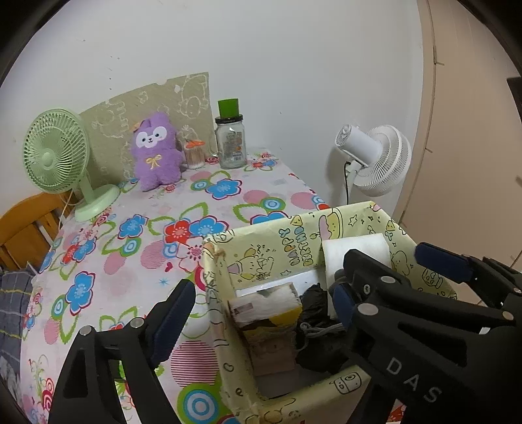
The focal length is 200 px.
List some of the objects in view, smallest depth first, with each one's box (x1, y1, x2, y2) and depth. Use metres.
- black plastic bag: [296, 284, 348, 374]; 0.135 m
- yellow storage box: [204, 202, 456, 424]; 0.199 m
- purple plush toy: [130, 112, 182, 191]; 0.445 m
- glass jar: [215, 114, 247, 169]; 0.459 m
- cotton swab container: [183, 140, 205, 169]; 0.513 m
- white fan: [335, 124, 411, 203]; 0.589 m

